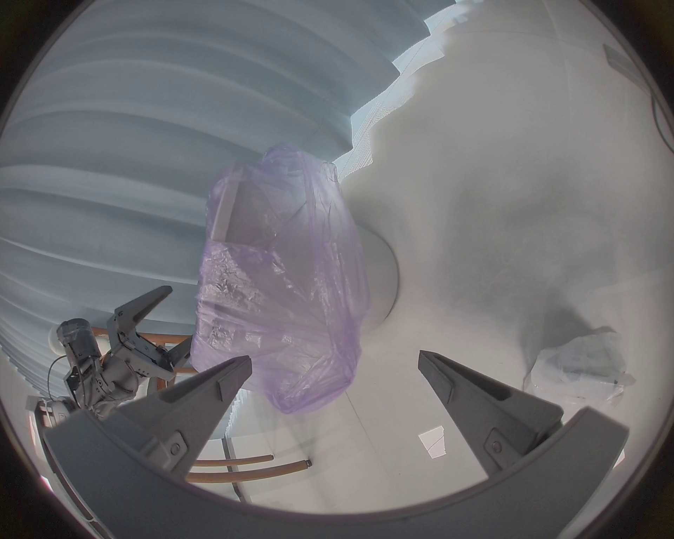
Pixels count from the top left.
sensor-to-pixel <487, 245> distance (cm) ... 17.5
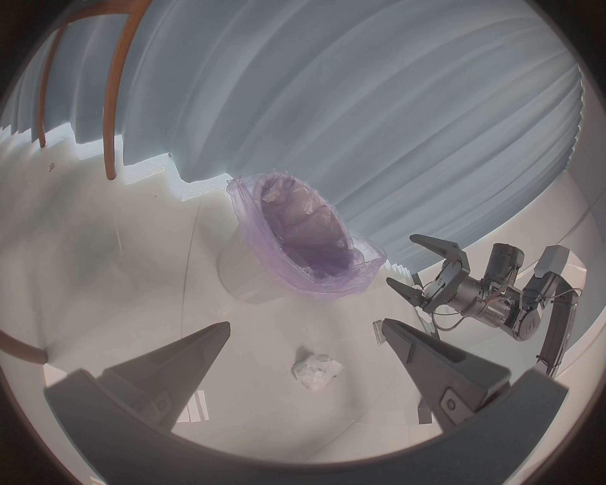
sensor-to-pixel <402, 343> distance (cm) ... 6.6
